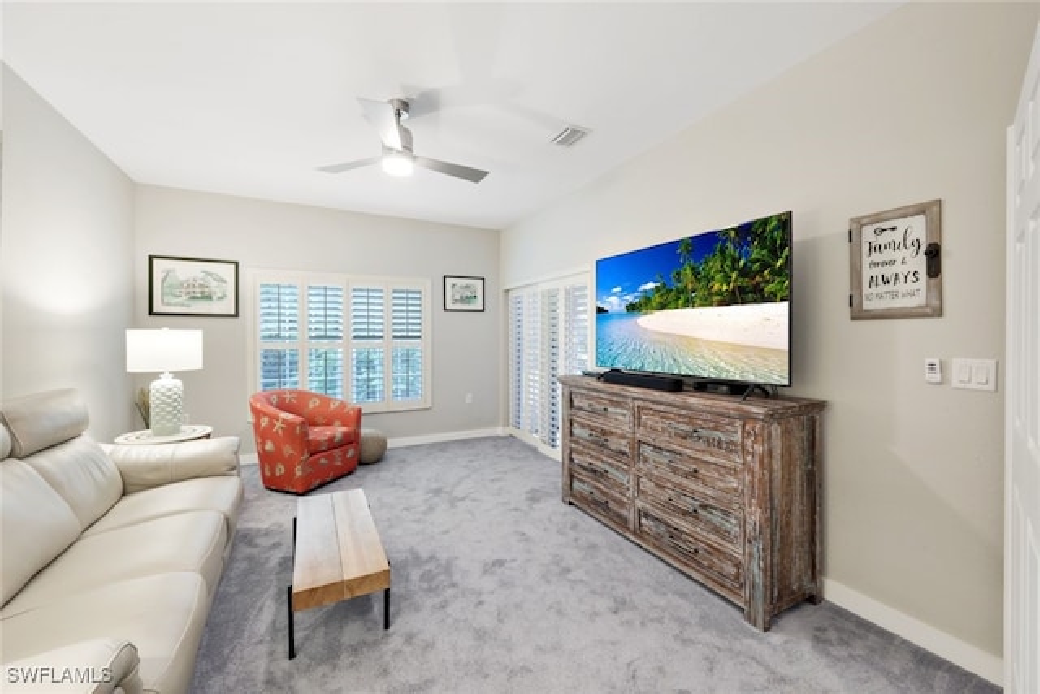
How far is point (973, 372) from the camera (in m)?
1.629
